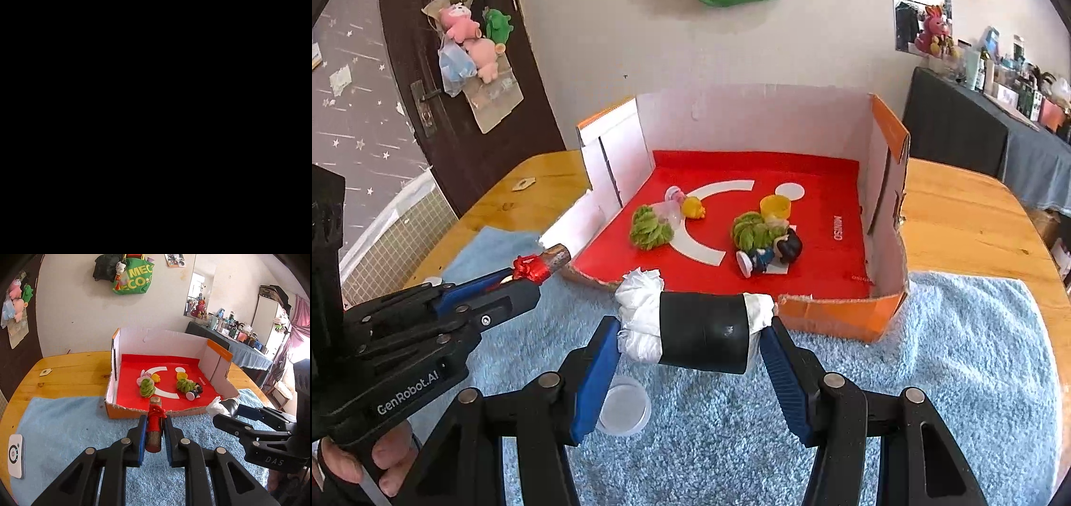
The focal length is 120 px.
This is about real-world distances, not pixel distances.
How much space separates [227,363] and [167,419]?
9.84 inches

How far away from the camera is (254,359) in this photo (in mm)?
899

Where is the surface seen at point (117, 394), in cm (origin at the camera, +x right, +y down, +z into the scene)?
(-7.9, 1.4, 24.4)

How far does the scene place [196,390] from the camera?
10.59 inches

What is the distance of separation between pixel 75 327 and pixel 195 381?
1.313 meters

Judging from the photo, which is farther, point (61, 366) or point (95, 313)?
point (95, 313)

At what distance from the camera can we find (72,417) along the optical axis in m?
0.184

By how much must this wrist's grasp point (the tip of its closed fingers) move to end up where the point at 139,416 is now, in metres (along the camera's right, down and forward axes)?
(-0.026, 0.011, 0.062)

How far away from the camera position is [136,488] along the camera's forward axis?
12.0 centimetres

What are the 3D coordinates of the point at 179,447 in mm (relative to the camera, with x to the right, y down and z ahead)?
(16, 40, 73)

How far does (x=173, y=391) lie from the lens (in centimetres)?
28.0

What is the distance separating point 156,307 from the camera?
1.035 metres

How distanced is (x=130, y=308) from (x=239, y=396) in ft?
3.967

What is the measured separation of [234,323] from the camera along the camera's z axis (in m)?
1.159

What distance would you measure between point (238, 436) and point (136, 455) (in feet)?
0.342

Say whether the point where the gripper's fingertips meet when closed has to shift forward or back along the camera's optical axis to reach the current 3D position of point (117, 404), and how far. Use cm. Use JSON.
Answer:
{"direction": "forward", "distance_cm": 9.3}

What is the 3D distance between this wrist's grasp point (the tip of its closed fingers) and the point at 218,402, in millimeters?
86

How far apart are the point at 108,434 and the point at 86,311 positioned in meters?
1.267

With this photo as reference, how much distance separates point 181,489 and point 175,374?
28.6 centimetres

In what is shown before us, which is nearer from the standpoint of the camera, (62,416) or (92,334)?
(62,416)

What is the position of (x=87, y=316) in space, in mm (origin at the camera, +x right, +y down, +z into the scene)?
(-693, -743, 907)

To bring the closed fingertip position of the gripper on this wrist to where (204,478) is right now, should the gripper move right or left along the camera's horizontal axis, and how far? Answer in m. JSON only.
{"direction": "right", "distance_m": 0.025}

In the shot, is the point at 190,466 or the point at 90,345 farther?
the point at 90,345

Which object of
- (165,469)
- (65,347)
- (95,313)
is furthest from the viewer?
(65,347)

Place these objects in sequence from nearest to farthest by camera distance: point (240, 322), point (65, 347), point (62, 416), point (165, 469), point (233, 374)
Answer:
1. point (165, 469)
2. point (62, 416)
3. point (233, 374)
4. point (65, 347)
5. point (240, 322)

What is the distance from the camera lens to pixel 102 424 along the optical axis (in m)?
0.190

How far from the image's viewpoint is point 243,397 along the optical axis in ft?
1.001
